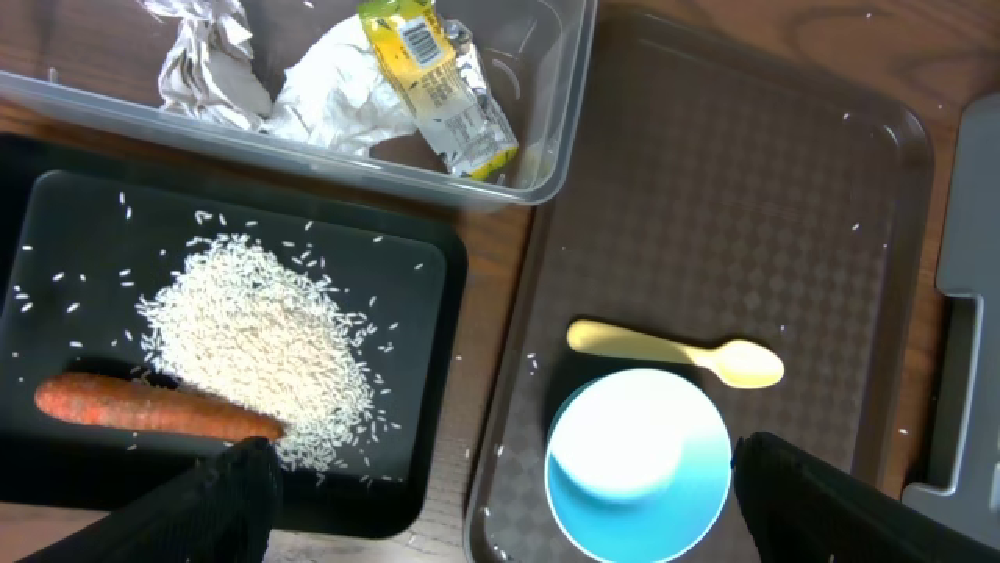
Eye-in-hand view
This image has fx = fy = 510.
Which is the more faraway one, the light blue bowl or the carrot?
The light blue bowl.
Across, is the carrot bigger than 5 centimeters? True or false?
False.
